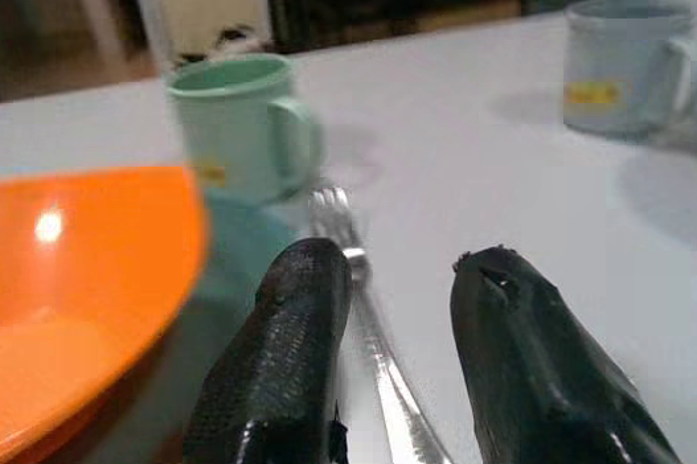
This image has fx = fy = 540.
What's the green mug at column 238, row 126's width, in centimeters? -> 7.8 cm
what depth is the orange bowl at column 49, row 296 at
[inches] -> 9.4 in
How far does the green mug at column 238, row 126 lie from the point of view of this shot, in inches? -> 12.5 in
